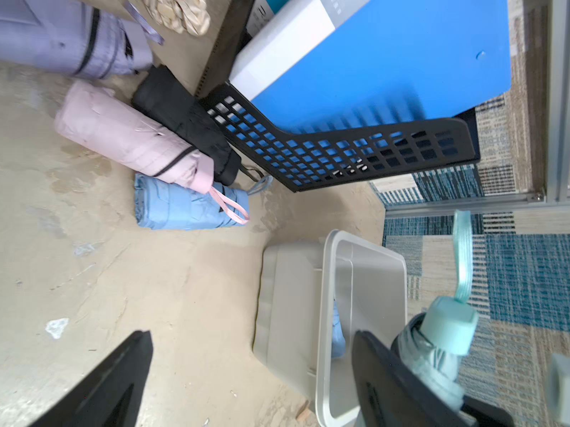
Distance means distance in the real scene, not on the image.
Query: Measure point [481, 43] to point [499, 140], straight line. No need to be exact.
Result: They're about 18 inches apart.
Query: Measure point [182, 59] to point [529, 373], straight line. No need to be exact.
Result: They're about 35 inches apart.
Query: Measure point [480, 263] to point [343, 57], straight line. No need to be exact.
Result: They're about 28 inches apart.
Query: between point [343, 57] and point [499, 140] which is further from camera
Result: Point [499, 140] is farther.
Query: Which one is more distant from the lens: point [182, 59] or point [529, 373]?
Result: Point [529, 373], it's more distant.
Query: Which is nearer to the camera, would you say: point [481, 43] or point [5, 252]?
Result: The nearer one is point [5, 252].
